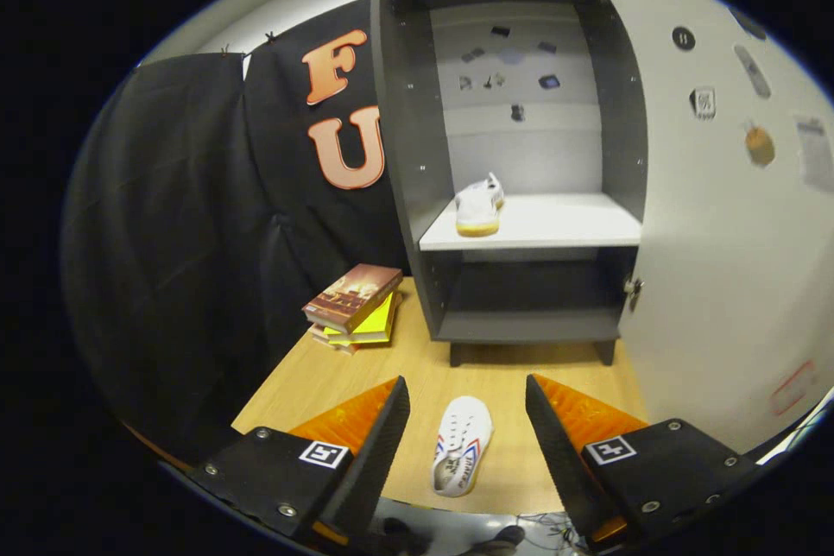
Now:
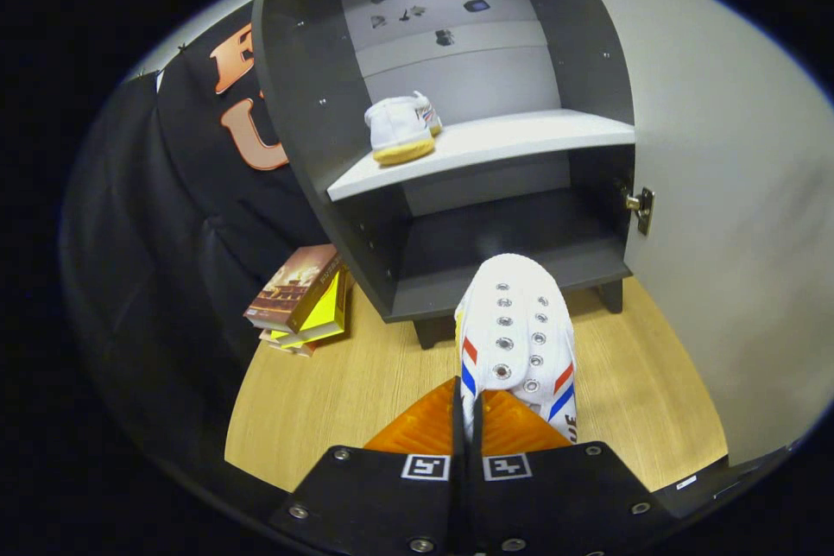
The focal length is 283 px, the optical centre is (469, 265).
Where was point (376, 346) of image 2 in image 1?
[412, 357]
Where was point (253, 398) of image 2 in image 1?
[286, 379]
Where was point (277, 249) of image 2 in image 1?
[332, 256]
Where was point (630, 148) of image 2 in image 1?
[635, 248]
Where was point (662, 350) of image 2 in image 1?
[633, 398]
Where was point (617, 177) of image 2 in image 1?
[627, 263]
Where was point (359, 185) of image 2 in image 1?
[443, 244]
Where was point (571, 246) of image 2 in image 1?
[582, 310]
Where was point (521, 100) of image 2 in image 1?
[570, 181]
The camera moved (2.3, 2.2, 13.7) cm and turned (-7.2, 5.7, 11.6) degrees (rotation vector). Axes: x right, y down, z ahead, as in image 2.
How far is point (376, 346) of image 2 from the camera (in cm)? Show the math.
Match in image 1: (412, 357)
Lens distortion: too large to triangulate
Depth ≈ 48.4 cm
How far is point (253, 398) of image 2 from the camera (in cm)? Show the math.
Match in image 1: (286, 379)
Lens distortion: too large to triangulate
Depth ≈ 41.0 cm
